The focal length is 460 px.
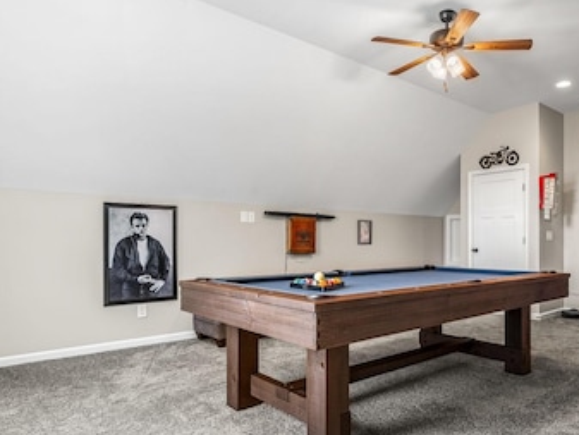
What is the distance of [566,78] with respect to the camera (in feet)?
15.2

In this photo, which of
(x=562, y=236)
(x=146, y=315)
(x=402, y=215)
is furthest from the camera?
(x=402, y=215)

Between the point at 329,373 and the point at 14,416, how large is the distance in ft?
6.56

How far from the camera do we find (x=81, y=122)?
4120 millimetres

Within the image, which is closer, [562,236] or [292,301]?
[292,301]

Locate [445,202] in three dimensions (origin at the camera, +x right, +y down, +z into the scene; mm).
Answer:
(2612, -251, 7298)

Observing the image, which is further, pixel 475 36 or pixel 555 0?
pixel 475 36

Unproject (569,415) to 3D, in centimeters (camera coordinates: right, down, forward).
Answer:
(165, 116, 244)

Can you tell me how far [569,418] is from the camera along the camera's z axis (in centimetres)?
239

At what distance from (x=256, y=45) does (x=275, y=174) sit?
160 centimetres

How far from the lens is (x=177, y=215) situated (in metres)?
5.00

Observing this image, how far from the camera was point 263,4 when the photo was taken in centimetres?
358

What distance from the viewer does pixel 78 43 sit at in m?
3.63

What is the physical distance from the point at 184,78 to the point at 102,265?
1901mm

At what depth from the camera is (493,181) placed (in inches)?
236

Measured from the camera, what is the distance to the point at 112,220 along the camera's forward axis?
4642mm

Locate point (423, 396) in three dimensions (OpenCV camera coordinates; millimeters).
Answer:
(893, 1180, 2879)

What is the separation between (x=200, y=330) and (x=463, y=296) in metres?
3.07

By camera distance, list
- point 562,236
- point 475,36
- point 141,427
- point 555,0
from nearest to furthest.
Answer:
point 141,427, point 555,0, point 475,36, point 562,236

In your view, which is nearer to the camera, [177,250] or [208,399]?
[208,399]

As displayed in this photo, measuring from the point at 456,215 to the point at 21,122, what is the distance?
602 cm

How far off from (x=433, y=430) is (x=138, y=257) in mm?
3337

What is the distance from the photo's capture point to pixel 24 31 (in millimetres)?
3469
